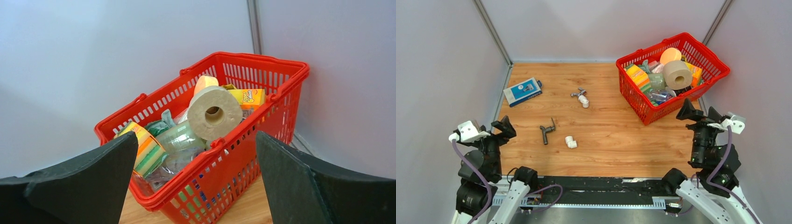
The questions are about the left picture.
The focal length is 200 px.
Input: From the jaws, how far left or right is the striped sponge pack located at <146, 149>?
Output: Left by 3.8 in.
Input: Tell me whether the basket located at <219, 186> is left or right of the end effector.
Output: Right.
Input: Does the end effector need a leftward or rightward shift to align with the paper roll located at <214, 113>?
Output: Right.
Input: Along the gripper's pointing direction, how far is the fingertip plane from the striped sponge pack located at <146, 149>?
Output: 4.7 in.
Input: Would a 3.4 in advance of the TCP along its approach vector fall short of the paper roll located at <214, 113>? Yes or no?
Output: Yes.
Input: By how much should the gripper move forward to bring its tips level with the basket located at <219, 186>?
Output: 2.2 in.
